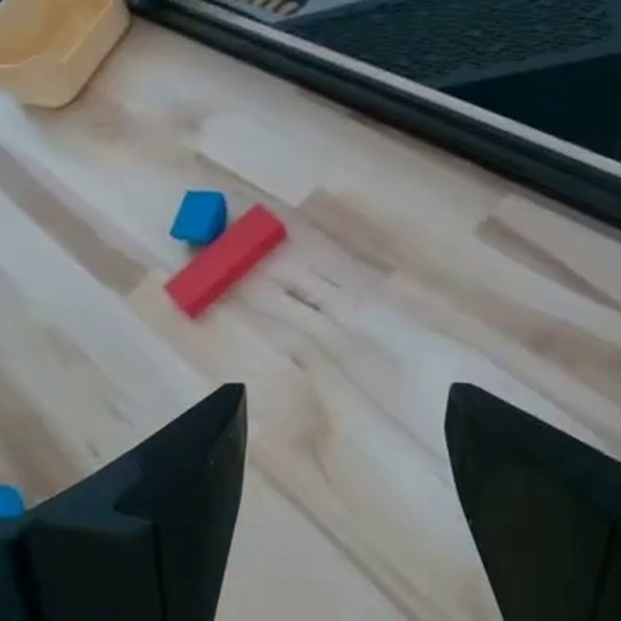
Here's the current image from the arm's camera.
Q: In a horizontally flipped, selfie-style version of this photo, is the cube near column 204, row 209 on the right or left?
A: right
Q: If the gripper is at the image centre, which way, left or right, must it move in the image to get away from the cube near column 204, row 209?
A: right
